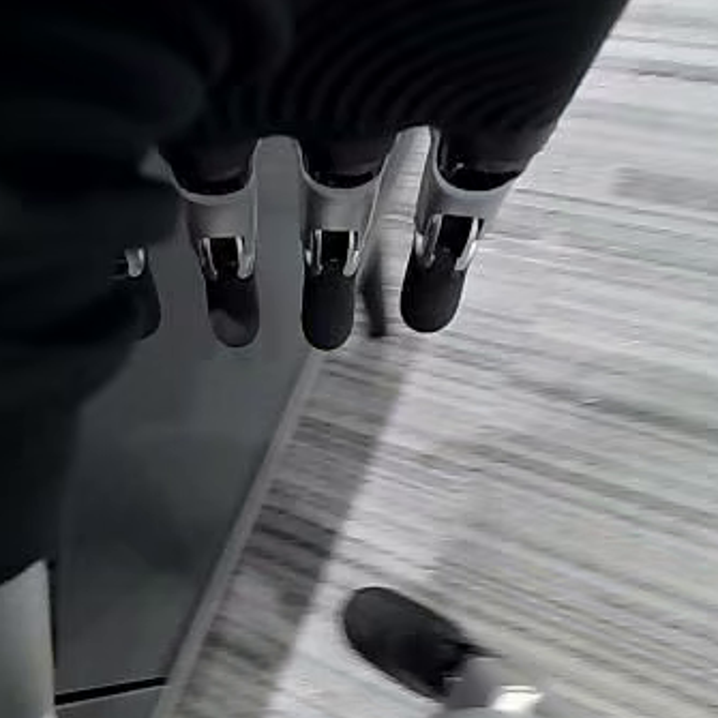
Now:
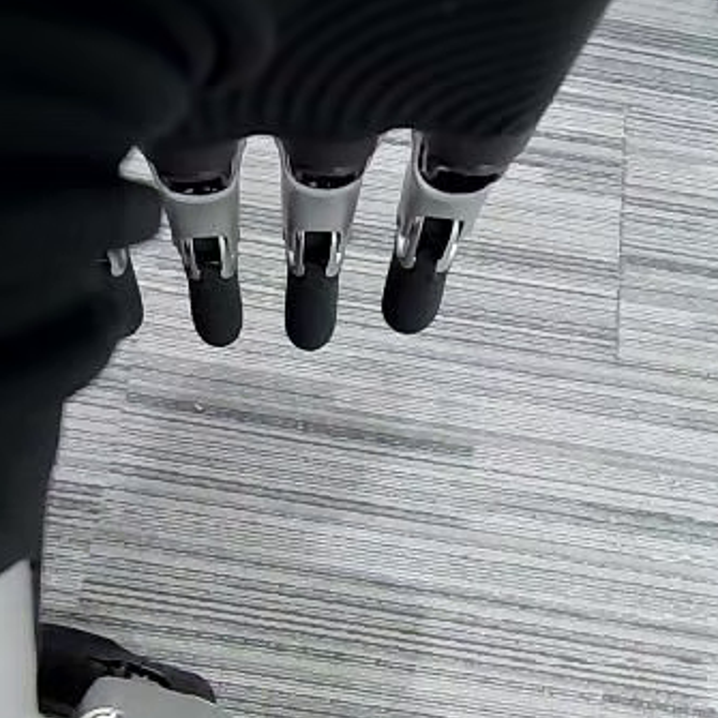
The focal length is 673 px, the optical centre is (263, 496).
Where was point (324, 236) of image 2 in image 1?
on the gripper
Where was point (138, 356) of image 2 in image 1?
[527, 338]
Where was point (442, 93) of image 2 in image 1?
on the gripper
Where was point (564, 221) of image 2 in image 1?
out of view
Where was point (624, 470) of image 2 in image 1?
out of view
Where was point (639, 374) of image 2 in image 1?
out of view
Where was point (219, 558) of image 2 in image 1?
[587, 563]
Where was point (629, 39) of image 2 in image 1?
out of view
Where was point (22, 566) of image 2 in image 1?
on the gripper
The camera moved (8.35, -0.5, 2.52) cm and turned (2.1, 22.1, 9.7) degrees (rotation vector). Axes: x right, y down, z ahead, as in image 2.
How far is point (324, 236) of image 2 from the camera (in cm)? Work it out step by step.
Same point in image 1: it moves with the camera, so can't triangulate
Depth by eye ≈ 15.0 cm
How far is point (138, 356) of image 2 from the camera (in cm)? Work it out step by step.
Same point in image 1: (527, 338)
Lens distortion: small
Corrected for the turn = (527, 338) rotated by (-2.1, -22.1, -9.7) degrees = (230, 355)
Disparity in x = 230 − 138 = 92 px
Pixels from centre = 230 − 263 = -33 px
Depth = (focal length × move right − pixels from centre × move ahead) ÷ disparity = (673 × 8.35 − (-33) × 2.52) ÷ 92 = (5619.55 − (-83.16)) ÷ 92 = 5702.71 ÷ 92 = 62.0 cm
